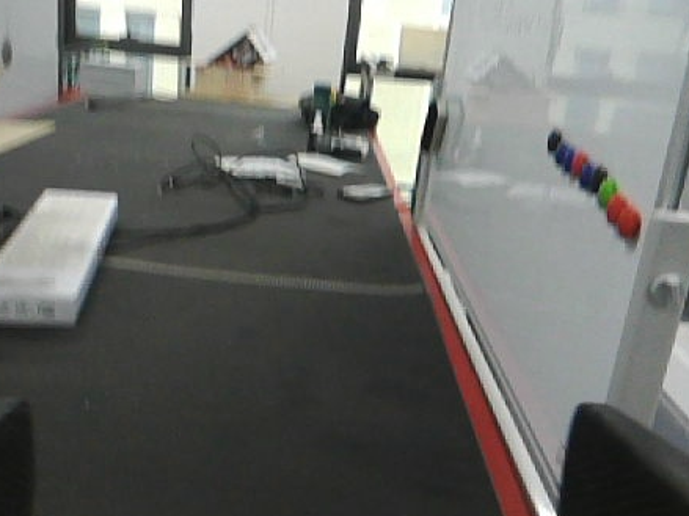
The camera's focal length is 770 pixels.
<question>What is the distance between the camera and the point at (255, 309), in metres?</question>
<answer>1.248 metres</answer>
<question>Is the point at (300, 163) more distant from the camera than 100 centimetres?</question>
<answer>yes</answer>
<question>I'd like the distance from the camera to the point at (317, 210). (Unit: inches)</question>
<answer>74.3 inches</answer>
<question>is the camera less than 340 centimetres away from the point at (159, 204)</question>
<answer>yes</answer>
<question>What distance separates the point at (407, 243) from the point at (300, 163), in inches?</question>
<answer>32.1 inches</answer>
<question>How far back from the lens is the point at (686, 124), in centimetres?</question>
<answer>62.4 centimetres</answer>
